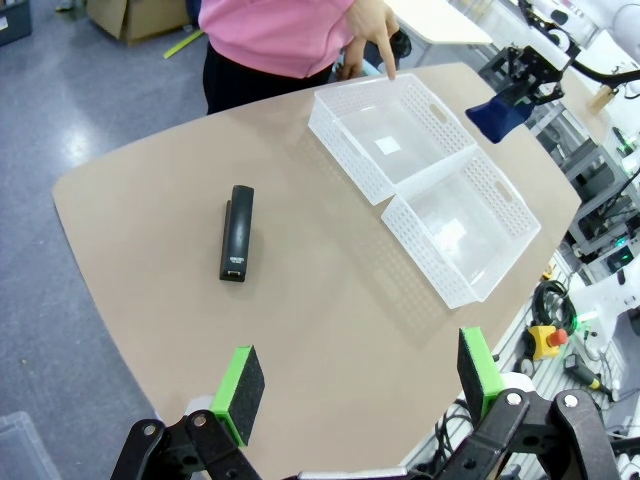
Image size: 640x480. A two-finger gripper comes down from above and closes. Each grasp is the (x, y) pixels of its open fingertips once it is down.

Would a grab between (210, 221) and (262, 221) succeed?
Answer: Yes

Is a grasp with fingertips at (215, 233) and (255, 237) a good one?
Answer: Yes

